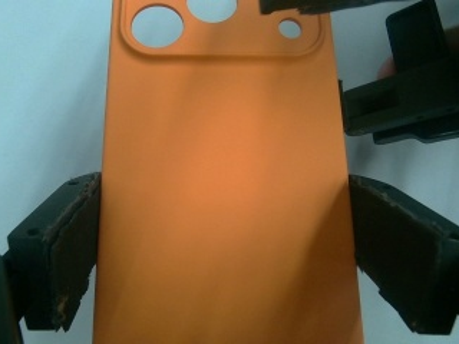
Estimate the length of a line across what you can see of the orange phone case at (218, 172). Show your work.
True size: about 7.1 cm
Edge pixels: (102, 172), (346, 172)
Size in pixels = 346 - 102 = 244 px
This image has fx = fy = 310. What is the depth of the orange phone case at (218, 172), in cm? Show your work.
Depth = focal length * true size / size in pixels = 310 * 7.1 / 244 = 9.0 cm
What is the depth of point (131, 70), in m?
0.093
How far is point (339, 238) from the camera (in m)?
0.088
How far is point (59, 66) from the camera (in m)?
0.195
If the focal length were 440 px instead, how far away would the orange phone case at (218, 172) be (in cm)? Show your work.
Depth = focal length * true size / size in pixels = 440 * 7.1 / 244 = 12.8 cm
